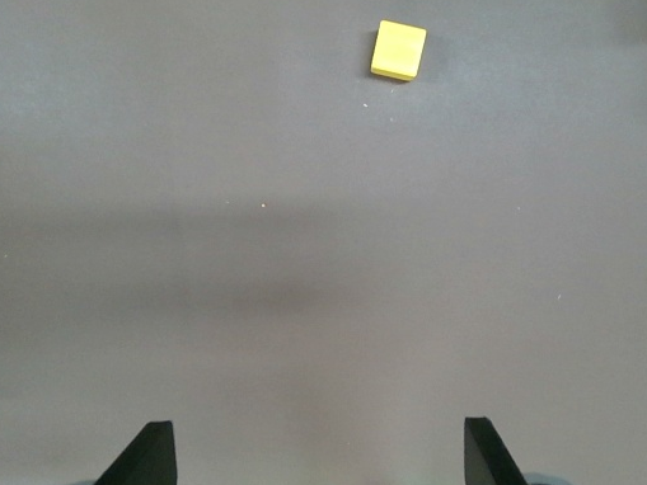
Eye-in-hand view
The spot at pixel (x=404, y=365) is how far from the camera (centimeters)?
64.3cm
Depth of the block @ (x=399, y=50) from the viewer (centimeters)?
52.8cm
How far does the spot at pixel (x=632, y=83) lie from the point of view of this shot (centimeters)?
54.6cm
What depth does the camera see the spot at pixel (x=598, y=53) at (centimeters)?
54.3cm
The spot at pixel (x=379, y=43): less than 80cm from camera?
yes
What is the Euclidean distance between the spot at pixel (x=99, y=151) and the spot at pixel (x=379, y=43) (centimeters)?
35.7cm
